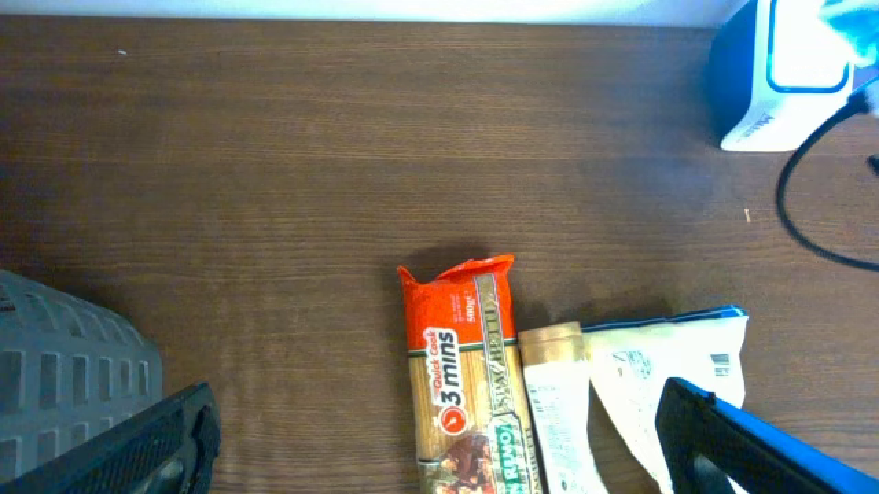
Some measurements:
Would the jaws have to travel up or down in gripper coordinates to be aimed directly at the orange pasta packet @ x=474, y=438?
down
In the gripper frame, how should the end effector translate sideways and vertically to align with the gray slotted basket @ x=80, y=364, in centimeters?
left by 19.3 centimeters; down by 8.8 centimeters
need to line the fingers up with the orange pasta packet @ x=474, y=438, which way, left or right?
right
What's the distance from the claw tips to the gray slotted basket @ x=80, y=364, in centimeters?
24.1 centimeters
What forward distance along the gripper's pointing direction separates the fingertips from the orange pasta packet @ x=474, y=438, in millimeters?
151 millimeters
